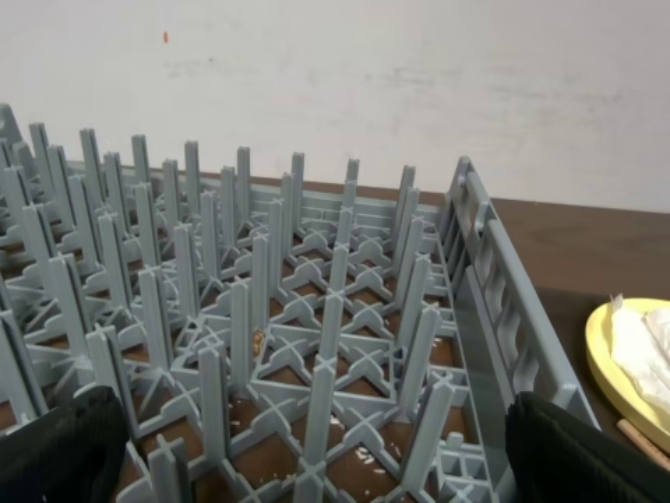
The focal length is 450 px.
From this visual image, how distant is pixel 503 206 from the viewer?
61.0 cm

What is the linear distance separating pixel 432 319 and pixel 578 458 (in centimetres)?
17.8

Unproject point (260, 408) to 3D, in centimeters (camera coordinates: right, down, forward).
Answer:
(-4.7, 9.9, 28.3)

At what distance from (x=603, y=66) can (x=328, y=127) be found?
1.089 feet

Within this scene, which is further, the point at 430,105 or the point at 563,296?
the point at 430,105

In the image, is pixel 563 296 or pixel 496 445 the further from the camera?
pixel 563 296

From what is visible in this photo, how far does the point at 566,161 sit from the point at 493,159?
0.10 metres

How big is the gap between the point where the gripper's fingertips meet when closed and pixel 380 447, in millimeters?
183

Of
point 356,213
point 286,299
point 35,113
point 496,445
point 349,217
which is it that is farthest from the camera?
point 35,113

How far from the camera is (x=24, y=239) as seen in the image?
391mm

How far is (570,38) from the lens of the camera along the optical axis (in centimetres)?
52.8

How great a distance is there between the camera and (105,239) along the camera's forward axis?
12.19 inches

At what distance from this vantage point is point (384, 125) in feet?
1.91

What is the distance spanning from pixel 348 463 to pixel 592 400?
0.603 feet

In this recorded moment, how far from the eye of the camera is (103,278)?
365mm

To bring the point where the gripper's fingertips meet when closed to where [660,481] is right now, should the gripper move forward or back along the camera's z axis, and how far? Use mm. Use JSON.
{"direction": "back", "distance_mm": 34}

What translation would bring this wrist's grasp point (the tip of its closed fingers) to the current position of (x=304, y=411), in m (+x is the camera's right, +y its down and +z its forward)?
(-0.014, 0.067, 0.190)

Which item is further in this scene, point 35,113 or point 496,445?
point 35,113

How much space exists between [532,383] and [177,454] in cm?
18.4

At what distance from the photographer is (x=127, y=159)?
602 millimetres

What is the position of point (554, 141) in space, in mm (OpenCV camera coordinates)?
(281, -141, 591)

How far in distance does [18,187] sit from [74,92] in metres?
0.25

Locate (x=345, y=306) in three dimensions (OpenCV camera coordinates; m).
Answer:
(0.008, 0.045, 0.376)

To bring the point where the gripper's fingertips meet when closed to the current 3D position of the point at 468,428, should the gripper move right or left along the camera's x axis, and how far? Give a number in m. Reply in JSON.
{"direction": "right", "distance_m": 0.091}

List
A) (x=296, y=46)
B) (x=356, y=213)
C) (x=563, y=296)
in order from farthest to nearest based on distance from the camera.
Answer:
(x=296, y=46), (x=356, y=213), (x=563, y=296)

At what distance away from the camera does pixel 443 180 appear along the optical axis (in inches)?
24.43

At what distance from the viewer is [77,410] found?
7.9 cm
